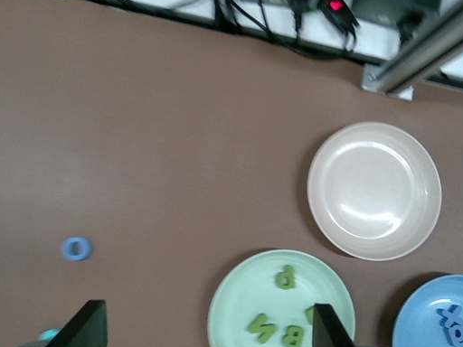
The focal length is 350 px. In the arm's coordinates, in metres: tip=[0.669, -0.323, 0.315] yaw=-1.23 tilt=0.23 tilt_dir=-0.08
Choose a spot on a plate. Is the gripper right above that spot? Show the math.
Plate: at (270, 289)
Where the gripper would land: (203, 262)
Offset right in the picture ≈ 0.089 m
Offset up in the picture ≈ -0.039 m
Picture right, in the arm's axes = (cos(yaw), sin(yaw)) = (cos(-1.23), sin(-1.23)) = (0.334, -0.942)
Picture up, in the arm's axes = (-sin(yaw), cos(yaw)) = (0.942, 0.334)
Move = offset right * picture right + offset up * picture up = 0.089 * (0.334, -0.942) + (-0.039) * (0.942, 0.334) = (-0.007, -0.097) m
Goal = tip + move = (0.669, -0.323) + (-0.007, -0.097) = (0.662, -0.420) m
Length of the move = sqrt((-0.007)^2 + (-0.097)^2) = 0.097 m
Lined up (within 0.02 m)? 0.097 >= 0.02, so no
